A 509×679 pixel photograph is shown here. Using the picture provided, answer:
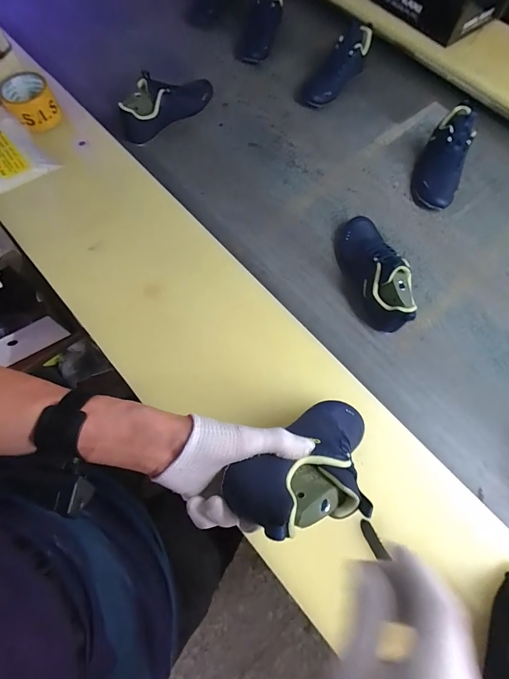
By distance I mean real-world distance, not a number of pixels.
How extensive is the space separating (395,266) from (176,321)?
0.37 meters

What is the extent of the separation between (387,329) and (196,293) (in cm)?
35.1

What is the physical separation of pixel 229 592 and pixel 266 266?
99.0 centimetres

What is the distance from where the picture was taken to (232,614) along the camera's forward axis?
1014 mm

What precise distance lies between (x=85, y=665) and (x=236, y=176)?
0.77m

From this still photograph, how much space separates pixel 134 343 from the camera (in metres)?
0.59

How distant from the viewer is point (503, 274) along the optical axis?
2.250ft

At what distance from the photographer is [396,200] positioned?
757mm

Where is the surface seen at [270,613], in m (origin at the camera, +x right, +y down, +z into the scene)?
(0.049, 0.811, 1.009)

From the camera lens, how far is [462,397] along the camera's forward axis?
23.17 inches

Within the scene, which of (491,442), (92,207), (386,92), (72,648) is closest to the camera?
(72,648)

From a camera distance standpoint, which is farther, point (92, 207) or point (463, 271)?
point (463, 271)

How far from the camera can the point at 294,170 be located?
0.76 meters

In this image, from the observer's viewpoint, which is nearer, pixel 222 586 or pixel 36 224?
pixel 36 224

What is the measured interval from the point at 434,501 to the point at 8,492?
0.51 meters

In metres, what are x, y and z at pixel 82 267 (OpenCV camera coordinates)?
(-0.293, -0.122, 0.582)

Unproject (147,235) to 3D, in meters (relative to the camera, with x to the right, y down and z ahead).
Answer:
(-0.184, -0.179, 0.588)

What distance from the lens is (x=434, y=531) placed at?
451 millimetres

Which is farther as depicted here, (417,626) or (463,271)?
(463,271)

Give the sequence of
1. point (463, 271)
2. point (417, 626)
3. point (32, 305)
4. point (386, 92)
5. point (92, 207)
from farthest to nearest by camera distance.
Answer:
point (386, 92) → point (32, 305) → point (463, 271) → point (92, 207) → point (417, 626)

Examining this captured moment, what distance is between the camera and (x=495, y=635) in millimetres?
396

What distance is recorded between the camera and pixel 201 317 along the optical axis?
57.8 centimetres

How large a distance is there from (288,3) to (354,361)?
1.03 metres
